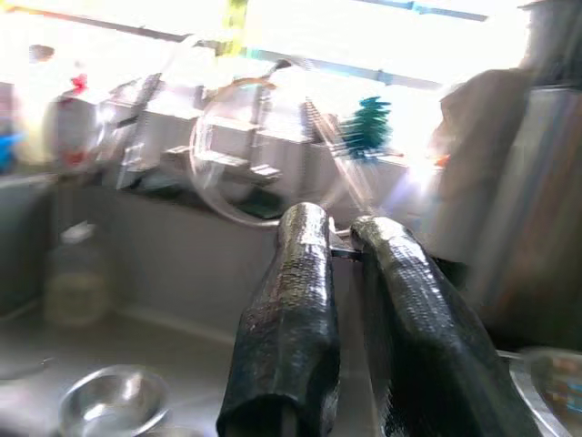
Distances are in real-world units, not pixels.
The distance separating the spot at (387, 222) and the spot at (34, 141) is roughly 725 mm.
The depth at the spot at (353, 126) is 443 mm.
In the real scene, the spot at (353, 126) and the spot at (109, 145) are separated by 429 mm, point to point.
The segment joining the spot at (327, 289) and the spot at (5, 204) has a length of 628 mm.
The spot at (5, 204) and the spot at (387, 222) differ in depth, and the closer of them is the spot at (387, 222).
